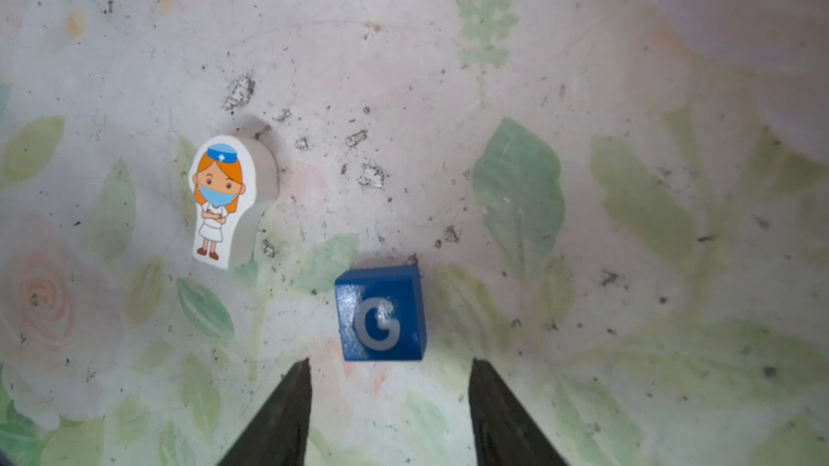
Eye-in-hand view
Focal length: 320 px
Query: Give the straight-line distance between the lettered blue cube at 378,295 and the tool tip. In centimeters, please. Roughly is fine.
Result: 3 centimeters
